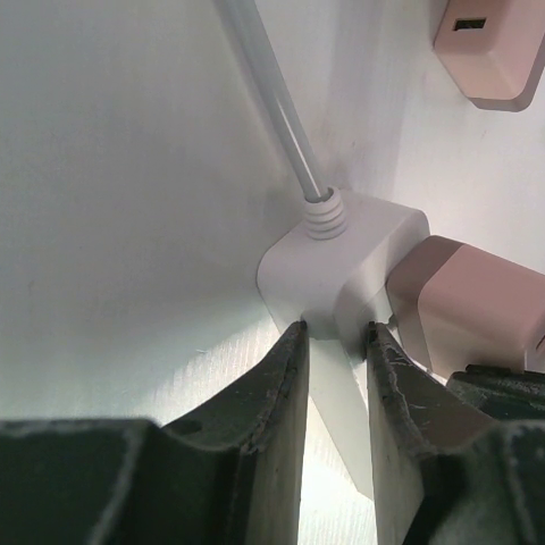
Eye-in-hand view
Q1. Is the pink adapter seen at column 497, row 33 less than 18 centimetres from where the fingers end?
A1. yes

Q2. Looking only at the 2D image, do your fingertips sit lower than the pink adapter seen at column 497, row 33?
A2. yes

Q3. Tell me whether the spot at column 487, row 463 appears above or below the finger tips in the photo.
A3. below

